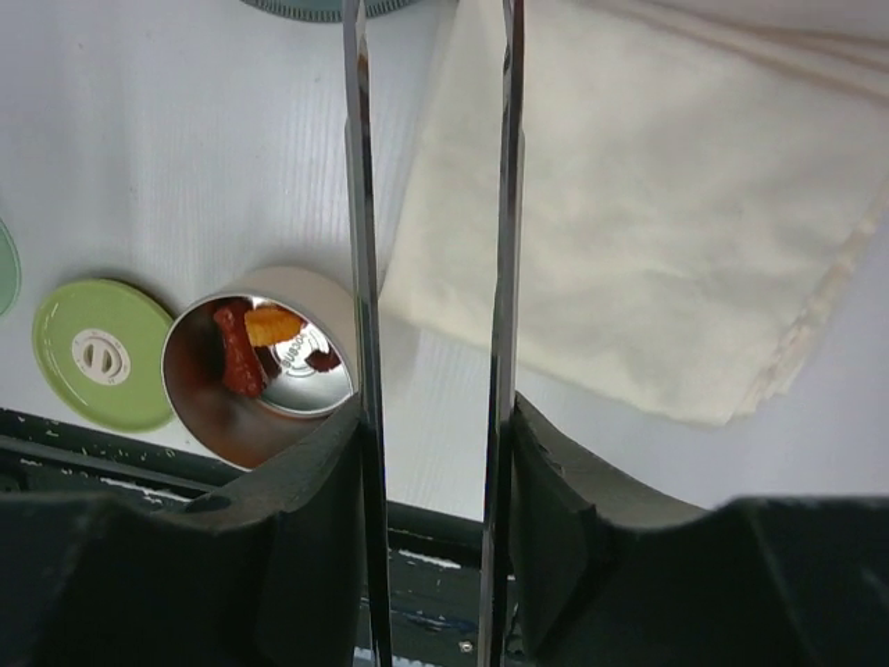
Prompt: Would you say the lime-green lid at (100, 332) is less than 200mm from the gripper's fingertips? (Y/N)
Response: N.

Prompt: How far is the cream cloth at (709, 156) laterally from where the fingertips are?
Response: 134mm right.

Prompt: Determine whether the food at (272, 325) is positioned to the right of the gripper in the frame. (Y/N)
Response: N.

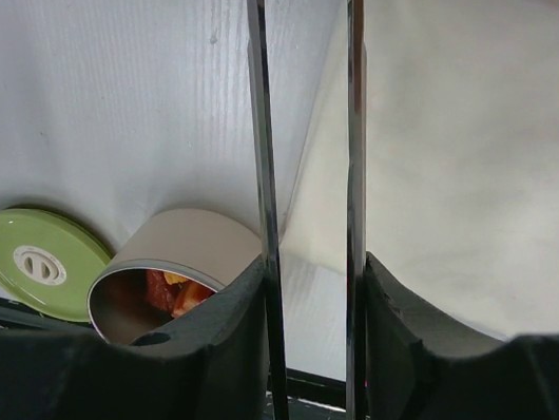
Prompt: Would you say the food at (174, 293) is less than 100mm from the gripper's fingertips? (Y/N)
Response: N.

Prompt: How far is the lime-green lid at (40, 255) laterally from where the fingertips are?
Response: 217mm left.

